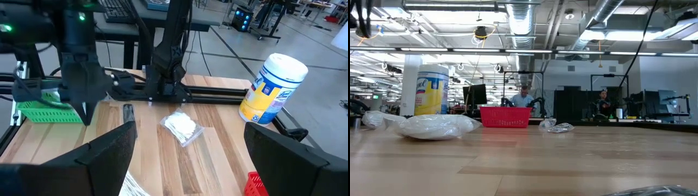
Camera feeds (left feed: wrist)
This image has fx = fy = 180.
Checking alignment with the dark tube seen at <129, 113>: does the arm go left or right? left
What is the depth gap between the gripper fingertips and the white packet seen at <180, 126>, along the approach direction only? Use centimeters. about 32.7 centimeters
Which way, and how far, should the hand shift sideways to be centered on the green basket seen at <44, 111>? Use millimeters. left: 303 millimeters
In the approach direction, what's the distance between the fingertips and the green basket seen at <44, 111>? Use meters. about 0.263 meters
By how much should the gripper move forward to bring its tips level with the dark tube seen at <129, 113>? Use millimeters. about 362 millimeters
